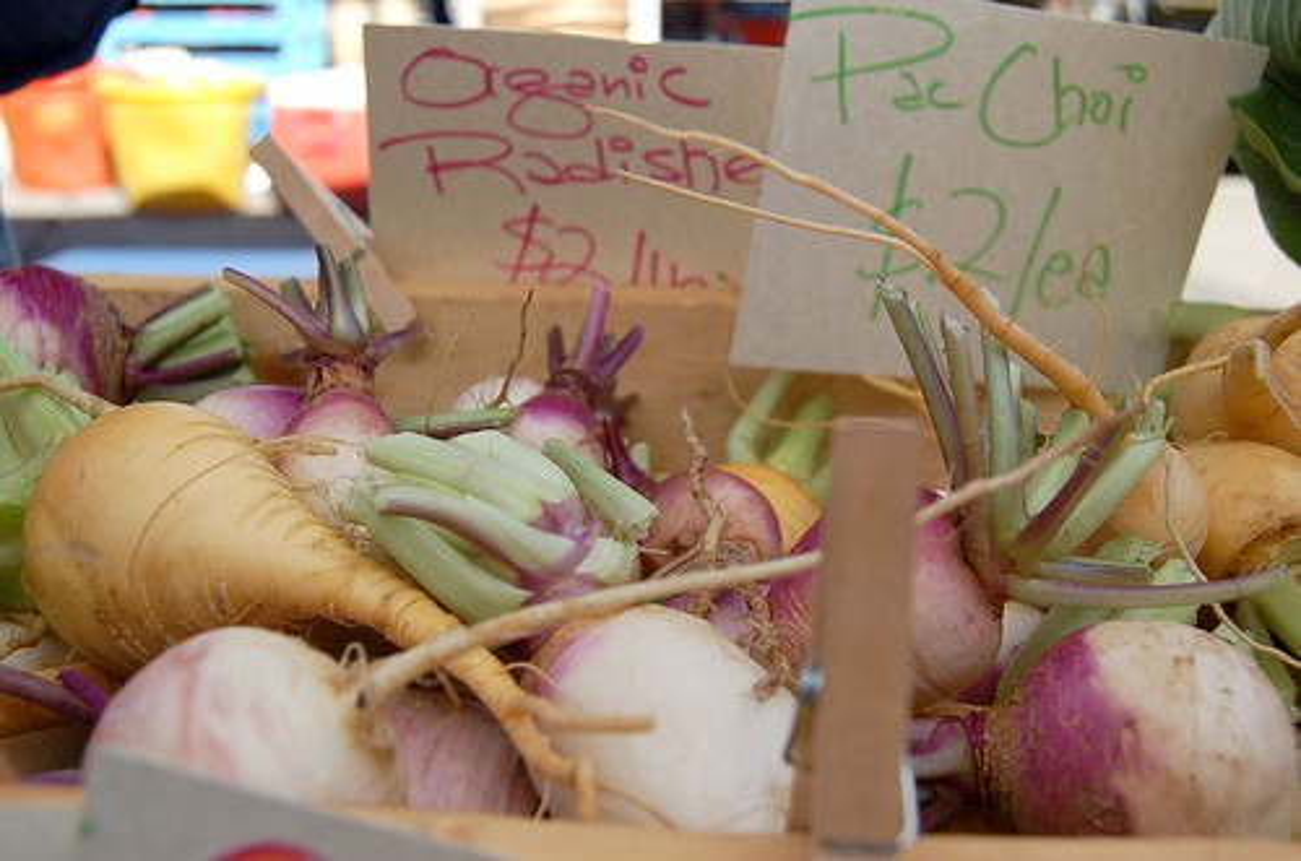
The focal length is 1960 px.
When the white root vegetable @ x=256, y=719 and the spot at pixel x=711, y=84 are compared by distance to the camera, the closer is the white root vegetable @ x=256, y=719.
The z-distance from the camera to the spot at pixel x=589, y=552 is 48cm.
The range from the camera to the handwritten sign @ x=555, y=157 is 68cm.
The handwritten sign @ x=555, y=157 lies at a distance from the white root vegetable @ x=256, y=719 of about 31cm.
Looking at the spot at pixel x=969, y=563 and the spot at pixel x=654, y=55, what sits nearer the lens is the spot at pixel x=969, y=563.
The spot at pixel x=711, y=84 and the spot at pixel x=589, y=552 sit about 24cm from each other.
